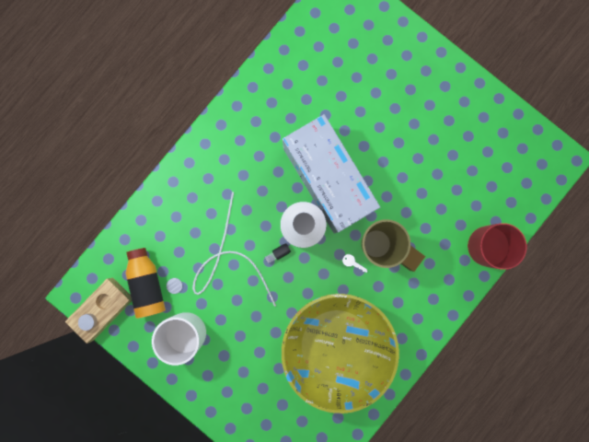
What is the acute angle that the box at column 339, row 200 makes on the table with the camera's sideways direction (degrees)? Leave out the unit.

59

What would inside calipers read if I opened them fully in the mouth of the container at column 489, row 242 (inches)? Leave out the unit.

2.6

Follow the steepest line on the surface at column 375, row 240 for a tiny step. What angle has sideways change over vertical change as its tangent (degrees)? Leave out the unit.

90

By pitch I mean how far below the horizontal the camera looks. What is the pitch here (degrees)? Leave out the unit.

87

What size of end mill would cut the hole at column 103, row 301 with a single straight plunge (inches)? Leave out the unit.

0.9

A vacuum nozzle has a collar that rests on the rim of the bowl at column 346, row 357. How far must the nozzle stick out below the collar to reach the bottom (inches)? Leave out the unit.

2.1

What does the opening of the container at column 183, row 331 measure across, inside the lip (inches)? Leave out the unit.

2.5

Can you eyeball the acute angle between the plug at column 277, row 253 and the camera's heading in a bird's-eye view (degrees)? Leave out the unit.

58

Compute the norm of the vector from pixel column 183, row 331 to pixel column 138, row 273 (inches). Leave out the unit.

4.6

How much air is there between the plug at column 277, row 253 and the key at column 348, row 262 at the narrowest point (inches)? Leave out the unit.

3.3

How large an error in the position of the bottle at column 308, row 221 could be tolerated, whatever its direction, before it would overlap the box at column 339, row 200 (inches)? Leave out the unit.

0.2

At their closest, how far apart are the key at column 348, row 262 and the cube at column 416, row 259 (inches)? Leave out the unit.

1.9

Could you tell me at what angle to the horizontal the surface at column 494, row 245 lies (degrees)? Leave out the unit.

0

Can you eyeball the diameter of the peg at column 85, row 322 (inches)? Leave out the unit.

0.9

